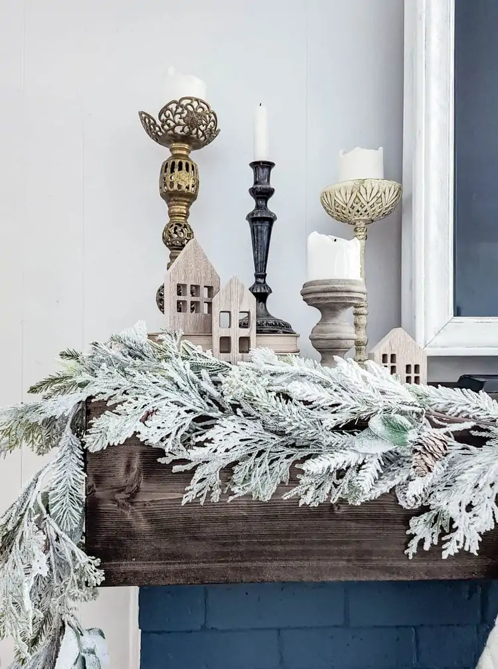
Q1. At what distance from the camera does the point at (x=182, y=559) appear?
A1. Roughly 83.6 cm from the viewpoint.

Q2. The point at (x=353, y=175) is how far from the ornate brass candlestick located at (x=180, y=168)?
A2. Close to 25.9 cm.

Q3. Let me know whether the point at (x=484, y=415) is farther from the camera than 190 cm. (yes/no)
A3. no

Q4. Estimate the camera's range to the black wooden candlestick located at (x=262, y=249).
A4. Its depth is about 106.7 cm.

